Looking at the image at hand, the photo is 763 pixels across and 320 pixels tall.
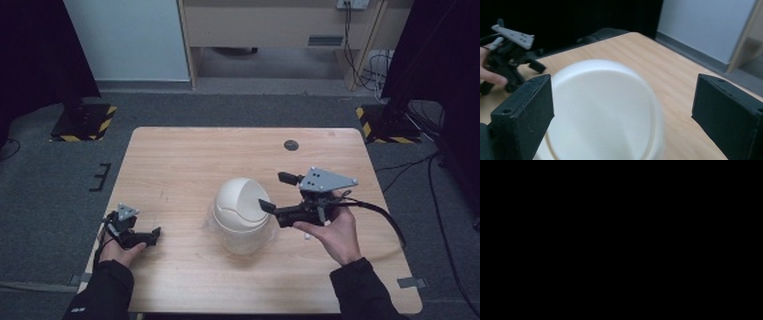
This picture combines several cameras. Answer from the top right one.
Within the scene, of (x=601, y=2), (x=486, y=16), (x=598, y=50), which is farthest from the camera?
(x=601, y=2)

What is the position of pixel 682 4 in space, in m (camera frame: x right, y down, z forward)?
(0.517, -0.652, 1.638)

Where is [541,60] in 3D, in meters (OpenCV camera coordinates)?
(-0.236, -0.059, 0.541)

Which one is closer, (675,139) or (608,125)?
(608,125)

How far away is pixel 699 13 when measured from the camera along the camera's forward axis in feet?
5.108

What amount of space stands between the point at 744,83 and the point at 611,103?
5.282 feet

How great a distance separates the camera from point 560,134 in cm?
14.8

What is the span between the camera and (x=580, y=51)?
0.582 metres

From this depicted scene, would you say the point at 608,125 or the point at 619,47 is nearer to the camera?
the point at 608,125

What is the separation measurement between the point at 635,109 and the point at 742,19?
1.490 m

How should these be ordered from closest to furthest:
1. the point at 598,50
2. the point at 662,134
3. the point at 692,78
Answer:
the point at 662,134 → the point at 692,78 → the point at 598,50

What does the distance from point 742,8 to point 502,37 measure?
4.819 feet

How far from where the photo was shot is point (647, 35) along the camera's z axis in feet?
5.806

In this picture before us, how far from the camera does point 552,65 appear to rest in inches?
20.53

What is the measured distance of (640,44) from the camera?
0.633 m

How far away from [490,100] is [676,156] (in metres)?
0.398

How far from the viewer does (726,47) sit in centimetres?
149.8

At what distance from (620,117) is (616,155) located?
0.097 ft

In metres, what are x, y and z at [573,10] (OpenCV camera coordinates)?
(-0.340, -0.492, 1.312)

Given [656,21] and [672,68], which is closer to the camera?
[672,68]

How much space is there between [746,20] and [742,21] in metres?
0.025

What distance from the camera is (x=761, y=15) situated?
1.259 m

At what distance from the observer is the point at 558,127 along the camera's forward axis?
148mm
